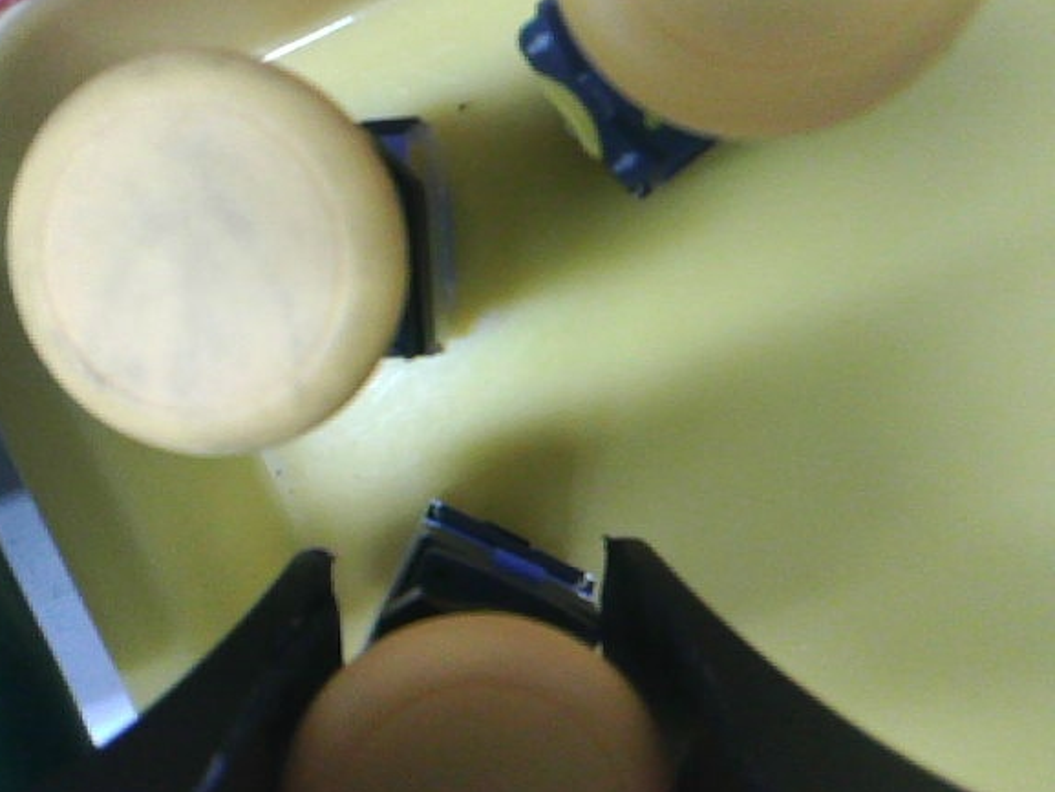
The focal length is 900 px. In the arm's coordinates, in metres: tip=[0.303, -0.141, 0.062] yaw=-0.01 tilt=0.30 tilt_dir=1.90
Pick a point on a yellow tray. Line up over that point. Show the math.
Yellow tray: pixel (834, 427)
Where the gripper would land: (486, 617)
Gap right in the picture: about 0.057 m
Gap up in the picture: about 0.017 m
Picture right, in the arm's axes = (cos(yaw), sin(yaw)) = (cos(-0.01), sin(-0.01)) = (1.000, -0.010)
Picture up, in the arm's axes = (-sin(yaw), cos(yaw)) = (0.010, 1.000)
Move = gap right * picture right + gap up * picture up = 0.057 * (1.000, -0.010) + 0.017 * (0.010, 1.000) = (0.057, 0.016) m
Goal = tip + move = (0.303, -0.141) + (0.057, 0.016) = (0.360, -0.125) m
Distance to move = sqrt(0.057^2 + 0.016^2) = 0.059 m
Lined up already (within 0.02 m)? 0.059 >= 0.02, so no
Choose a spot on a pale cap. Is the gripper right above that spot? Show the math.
Pale cap: pixel (207, 246)
Where the gripper would land: (486, 617)
Gap right in the picture: about -0.021 m
Gap up in the picture: about 0.047 m
Picture right, in the arm's axes = (cos(yaw), sin(yaw)) = (cos(-0.01), sin(-0.01)) = (1.000, -0.010)
Picture up, in the arm's axes = (-sin(yaw), cos(yaw)) = (0.010, 1.000)
Move = gap right * picture right + gap up * picture up = -0.021 * (1.000, -0.010) + 0.047 * (0.010, 1.000) = (-0.021, 0.047) m
Goal = tip + move = (0.303, -0.141) + (-0.021, 0.047) = (0.282, -0.094) m
Distance to move = sqrt((-0.021)^2 + 0.047^2) = 0.051 m
Lined up (within 0.02 m)? 0.051 >= 0.02, so no
